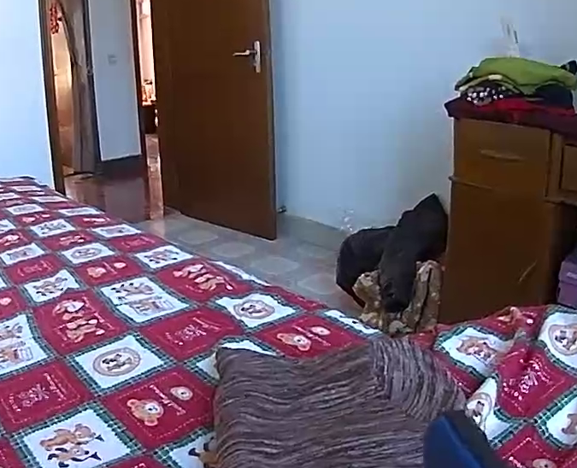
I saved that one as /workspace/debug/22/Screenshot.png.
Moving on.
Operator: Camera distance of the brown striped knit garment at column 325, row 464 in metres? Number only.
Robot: 0.33
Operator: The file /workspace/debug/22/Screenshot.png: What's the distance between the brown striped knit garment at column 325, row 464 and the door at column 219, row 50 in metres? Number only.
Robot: 2.42
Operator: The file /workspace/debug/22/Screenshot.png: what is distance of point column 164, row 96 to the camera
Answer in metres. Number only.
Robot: 2.88
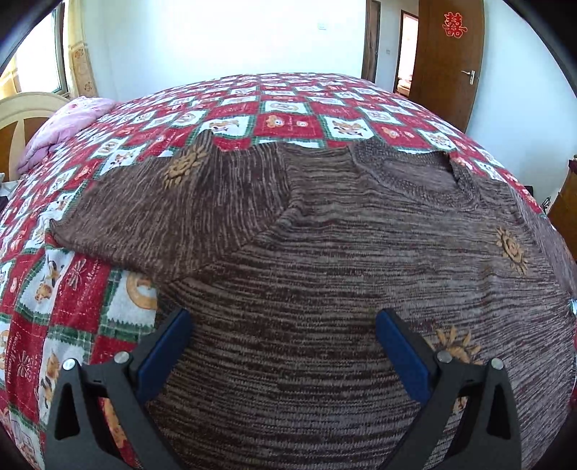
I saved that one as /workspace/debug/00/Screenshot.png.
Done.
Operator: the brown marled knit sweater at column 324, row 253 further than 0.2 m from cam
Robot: No.
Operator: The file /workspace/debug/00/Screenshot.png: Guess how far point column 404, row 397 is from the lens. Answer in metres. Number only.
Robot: 0.07
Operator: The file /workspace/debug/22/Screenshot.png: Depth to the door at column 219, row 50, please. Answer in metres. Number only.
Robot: 2.48
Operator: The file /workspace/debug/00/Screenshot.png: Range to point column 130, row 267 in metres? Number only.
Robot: 0.11
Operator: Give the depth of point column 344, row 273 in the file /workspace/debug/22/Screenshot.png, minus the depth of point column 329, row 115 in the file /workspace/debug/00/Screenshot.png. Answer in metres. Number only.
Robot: 1.59
